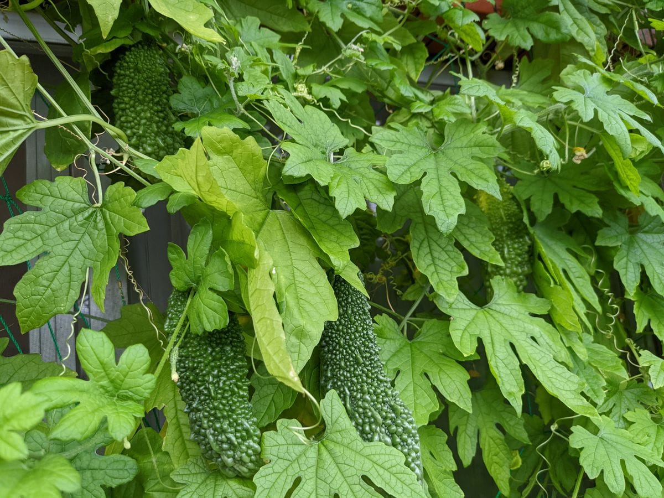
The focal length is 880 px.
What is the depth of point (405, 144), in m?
0.85
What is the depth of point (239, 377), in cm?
71.4
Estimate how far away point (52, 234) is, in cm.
74.0
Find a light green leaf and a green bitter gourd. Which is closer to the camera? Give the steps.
Light green leaf: at (519, 336), depth ≈ 86.0 cm
Green bitter gourd: at (364, 377), depth ≈ 74.9 cm
Compare the depths: 74.9 < 86.0
Closer: green bitter gourd
